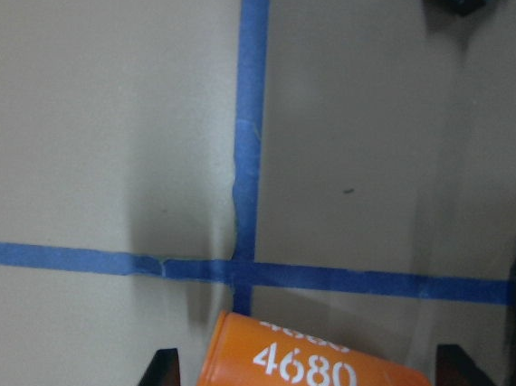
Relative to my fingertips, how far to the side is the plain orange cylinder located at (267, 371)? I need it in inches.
Left 0.5in
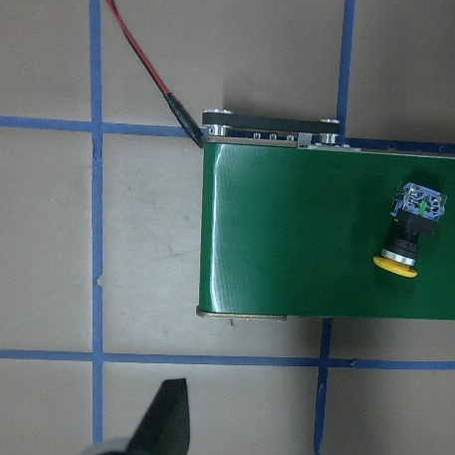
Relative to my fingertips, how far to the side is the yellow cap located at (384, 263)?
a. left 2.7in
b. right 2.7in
b. right 2.7in
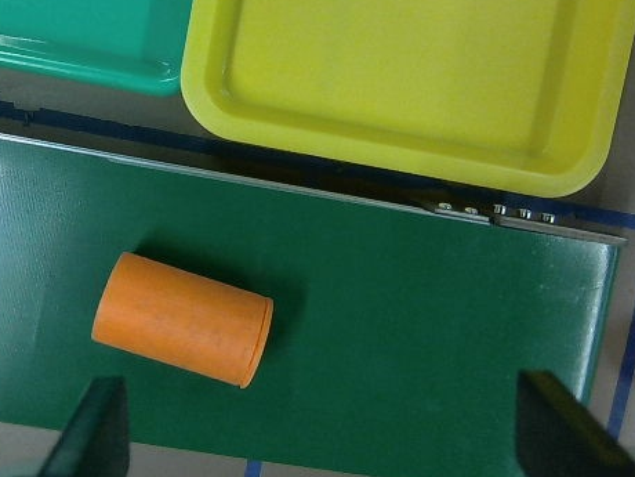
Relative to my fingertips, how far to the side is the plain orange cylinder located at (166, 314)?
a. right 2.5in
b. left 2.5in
b. left 2.5in
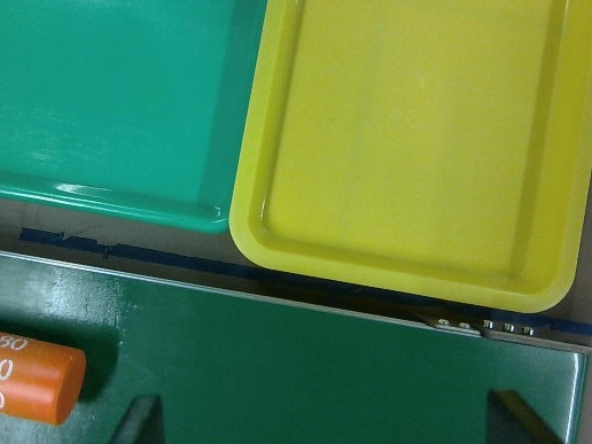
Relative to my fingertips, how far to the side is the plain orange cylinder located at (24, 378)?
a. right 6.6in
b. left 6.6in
b. left 6.6in
